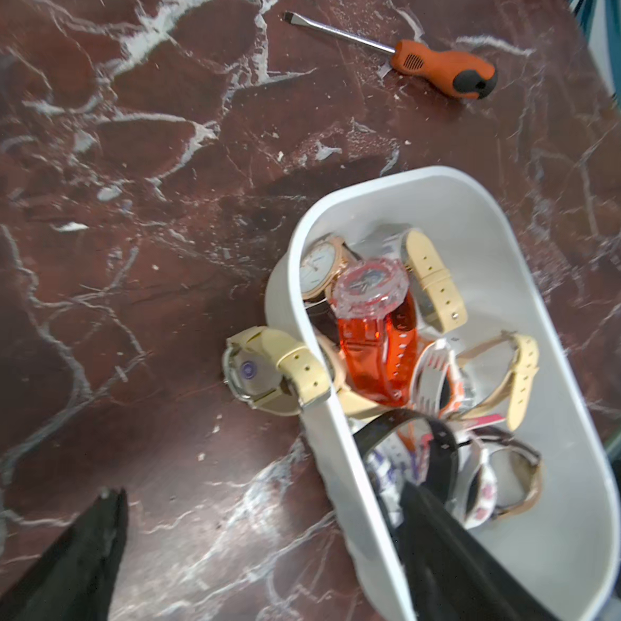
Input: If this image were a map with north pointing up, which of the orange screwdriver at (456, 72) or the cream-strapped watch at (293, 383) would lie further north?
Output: The orange screwdriver.
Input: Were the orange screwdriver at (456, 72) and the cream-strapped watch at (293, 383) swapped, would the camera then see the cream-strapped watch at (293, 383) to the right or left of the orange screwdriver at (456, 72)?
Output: Right.
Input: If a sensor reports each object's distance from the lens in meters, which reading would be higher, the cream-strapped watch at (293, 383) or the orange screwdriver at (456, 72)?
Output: The orange screwdriver.
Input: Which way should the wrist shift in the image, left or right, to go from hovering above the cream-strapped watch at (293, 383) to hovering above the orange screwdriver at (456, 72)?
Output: Right.
